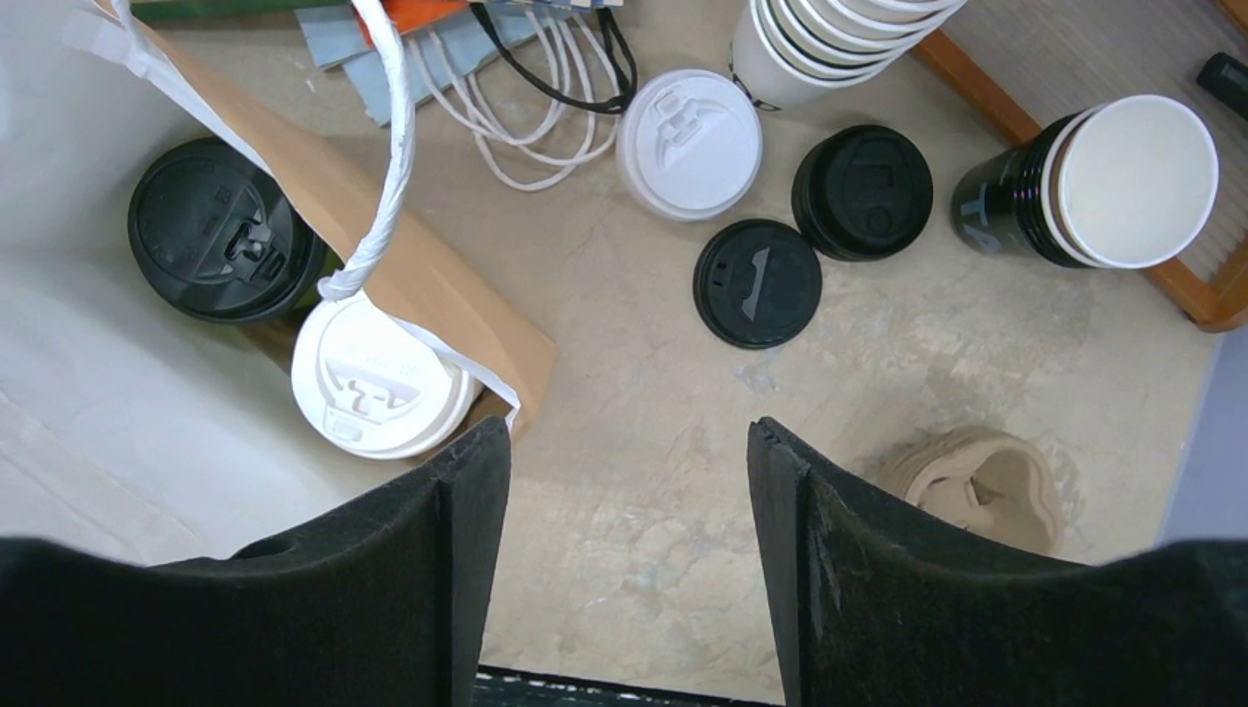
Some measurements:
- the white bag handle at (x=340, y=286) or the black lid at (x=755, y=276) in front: white bag handle
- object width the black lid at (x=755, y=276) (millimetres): 87
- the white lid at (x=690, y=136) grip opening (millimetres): 88
